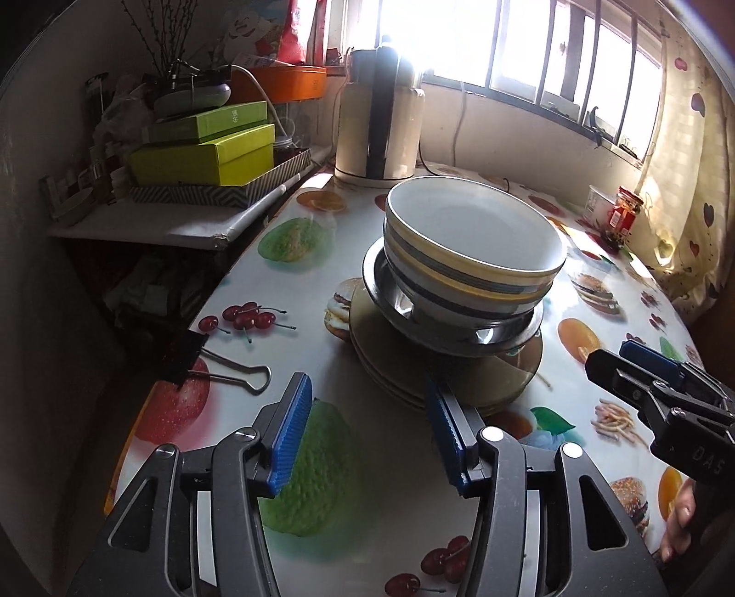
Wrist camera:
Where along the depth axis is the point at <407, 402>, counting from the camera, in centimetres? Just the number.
16.4
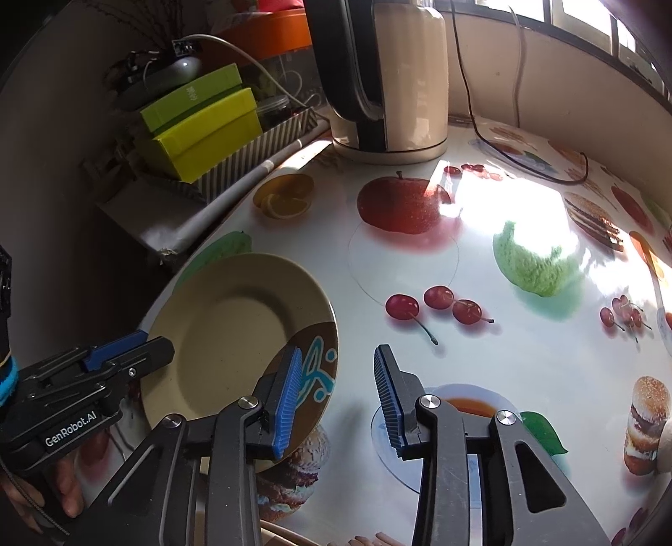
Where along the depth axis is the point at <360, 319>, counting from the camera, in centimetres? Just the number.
15.5
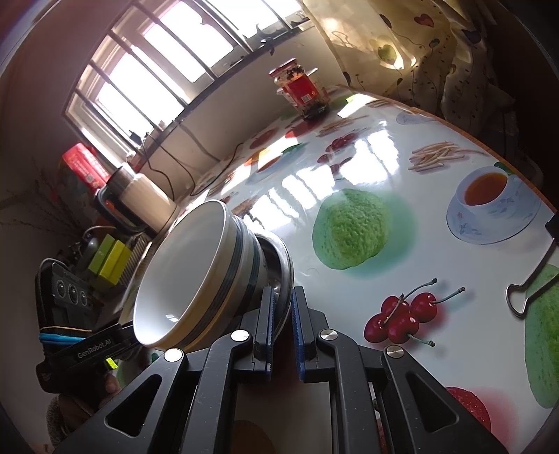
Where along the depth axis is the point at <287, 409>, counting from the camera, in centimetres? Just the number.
10.9
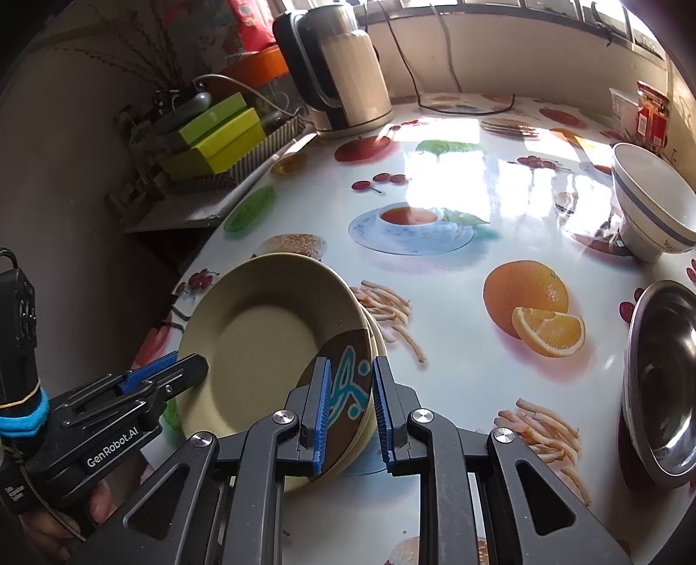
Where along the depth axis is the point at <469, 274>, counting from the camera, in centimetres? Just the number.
17.4
